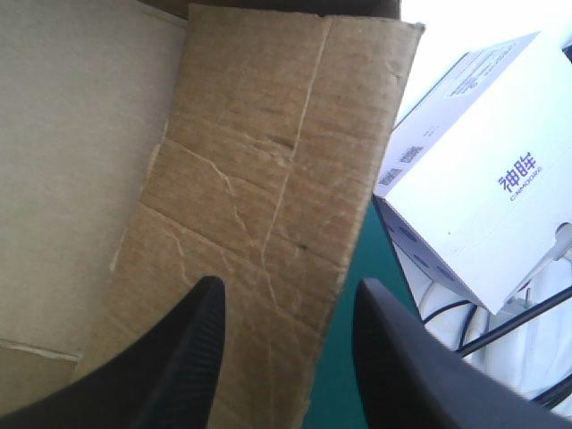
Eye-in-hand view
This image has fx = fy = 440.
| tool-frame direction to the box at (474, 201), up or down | Down. |
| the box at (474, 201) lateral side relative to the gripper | Right. |
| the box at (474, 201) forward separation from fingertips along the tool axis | 14.0 cm. |
